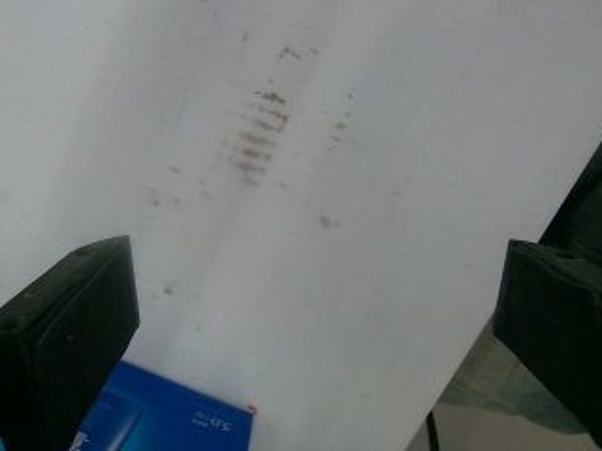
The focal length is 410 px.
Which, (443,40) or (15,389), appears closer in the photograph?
(15,389)

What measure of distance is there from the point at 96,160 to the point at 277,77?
15.6 cm

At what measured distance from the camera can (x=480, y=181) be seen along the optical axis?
32.6cm

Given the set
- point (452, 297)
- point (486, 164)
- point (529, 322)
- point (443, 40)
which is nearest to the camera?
point (529, 322)

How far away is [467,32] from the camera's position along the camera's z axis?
11.79 inches

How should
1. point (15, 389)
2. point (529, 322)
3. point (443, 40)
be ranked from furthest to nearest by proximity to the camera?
point (443, 40) → point (529, 322) → point (15, 389)

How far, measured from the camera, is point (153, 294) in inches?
13.39

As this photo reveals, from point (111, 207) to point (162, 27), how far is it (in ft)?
0.473

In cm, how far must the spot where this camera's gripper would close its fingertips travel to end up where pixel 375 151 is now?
22.0

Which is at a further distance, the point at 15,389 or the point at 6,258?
the point at 6,258

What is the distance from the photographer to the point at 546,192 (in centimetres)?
32.9

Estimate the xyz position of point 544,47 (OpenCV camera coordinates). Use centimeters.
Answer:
(17.4, -12.8, 30.4)

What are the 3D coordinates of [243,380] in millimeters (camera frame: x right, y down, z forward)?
(-52, 139, 362)

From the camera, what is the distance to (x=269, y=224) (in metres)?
0.329

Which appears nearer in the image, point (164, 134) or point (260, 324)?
point (164, 134)

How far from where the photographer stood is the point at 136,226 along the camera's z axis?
32.6cm

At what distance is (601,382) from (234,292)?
293 millimetres

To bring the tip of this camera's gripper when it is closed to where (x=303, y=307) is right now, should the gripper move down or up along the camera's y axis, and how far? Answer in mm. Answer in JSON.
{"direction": "down", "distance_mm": 62}

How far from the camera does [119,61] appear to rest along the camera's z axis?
296mm

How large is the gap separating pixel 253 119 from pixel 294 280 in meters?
0.134

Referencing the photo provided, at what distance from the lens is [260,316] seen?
1.140 ft

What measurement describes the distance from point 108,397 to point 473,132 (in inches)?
13.66

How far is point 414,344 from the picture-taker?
35.8 centimetres

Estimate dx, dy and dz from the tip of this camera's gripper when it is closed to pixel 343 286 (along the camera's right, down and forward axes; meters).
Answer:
(0.033, 0.043, 0.229)

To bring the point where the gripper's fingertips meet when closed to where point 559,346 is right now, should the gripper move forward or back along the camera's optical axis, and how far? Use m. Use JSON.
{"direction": "back", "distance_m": 0.035}

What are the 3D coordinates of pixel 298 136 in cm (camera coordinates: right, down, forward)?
(-0.3, -6.8, 31.3)

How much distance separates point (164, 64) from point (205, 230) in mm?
130
